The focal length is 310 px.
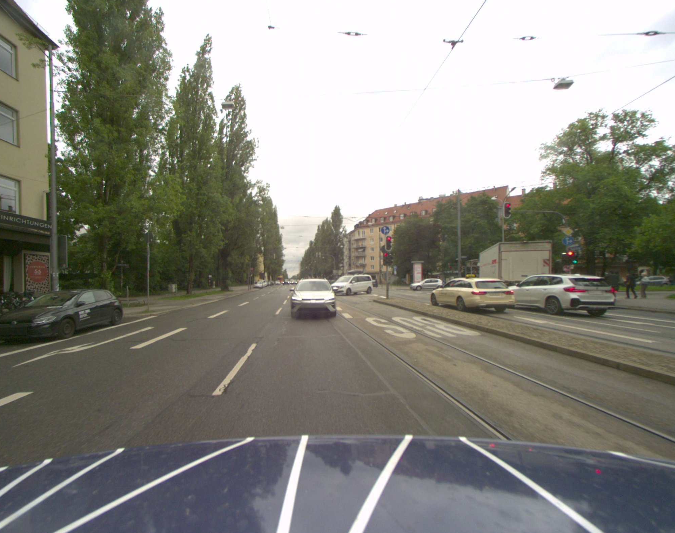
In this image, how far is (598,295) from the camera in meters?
12.0

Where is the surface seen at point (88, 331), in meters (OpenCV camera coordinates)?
(-8.92, 2.33, 9.95)

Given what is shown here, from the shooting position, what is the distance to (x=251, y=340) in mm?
8211

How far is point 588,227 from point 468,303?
1714 inches

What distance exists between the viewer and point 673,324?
1163cm

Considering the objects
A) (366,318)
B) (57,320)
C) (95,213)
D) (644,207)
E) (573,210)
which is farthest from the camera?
(573,210)

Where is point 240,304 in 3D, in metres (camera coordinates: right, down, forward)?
(-6.88, 2.66, 20.65)

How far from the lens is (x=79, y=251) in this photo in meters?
25.9

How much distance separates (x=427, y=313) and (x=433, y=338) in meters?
4.70

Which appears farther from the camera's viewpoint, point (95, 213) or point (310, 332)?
point (95, 213)

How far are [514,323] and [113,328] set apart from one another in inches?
565

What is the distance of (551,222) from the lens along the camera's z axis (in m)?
49.6

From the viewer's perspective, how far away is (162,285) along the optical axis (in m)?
35.3

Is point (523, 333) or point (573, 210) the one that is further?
point (573, 210)

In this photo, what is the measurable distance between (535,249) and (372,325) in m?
13.5

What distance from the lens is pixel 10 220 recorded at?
15.7m

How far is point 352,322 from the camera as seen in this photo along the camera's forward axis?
11.2 meters

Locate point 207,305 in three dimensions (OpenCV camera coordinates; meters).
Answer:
(-9.22, 2.76, 20.51)

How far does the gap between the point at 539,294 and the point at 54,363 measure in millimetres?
16267

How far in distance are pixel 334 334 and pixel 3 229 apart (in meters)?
19.5

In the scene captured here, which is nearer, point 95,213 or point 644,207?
point 95,213

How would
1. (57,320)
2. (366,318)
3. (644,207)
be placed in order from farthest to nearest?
(644,207) > (366,318) > (57,320)

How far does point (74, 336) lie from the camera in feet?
29.2
